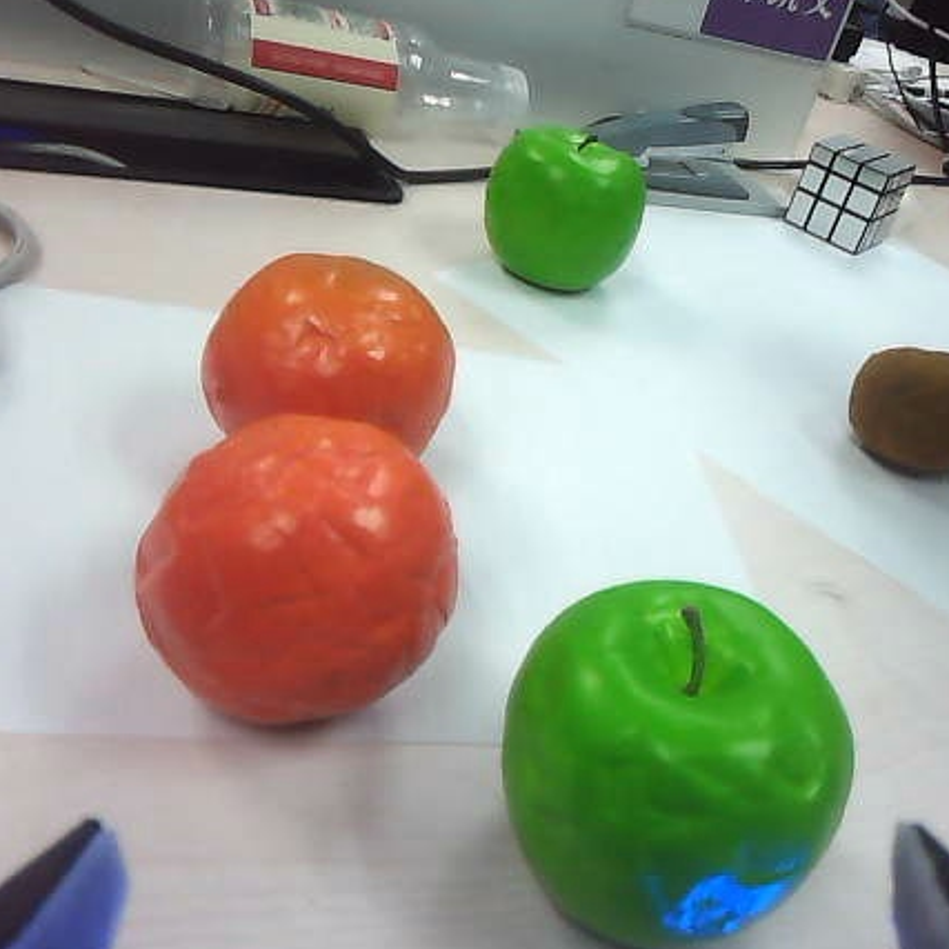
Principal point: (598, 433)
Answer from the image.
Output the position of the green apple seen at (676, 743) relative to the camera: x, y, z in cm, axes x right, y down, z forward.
(1.6, 6.4, 20.7)
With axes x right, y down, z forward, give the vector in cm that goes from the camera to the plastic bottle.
(-13.3, -21.1, 58.7)
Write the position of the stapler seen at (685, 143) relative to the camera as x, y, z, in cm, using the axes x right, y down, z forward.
(5.8, -19.4, 67.6)
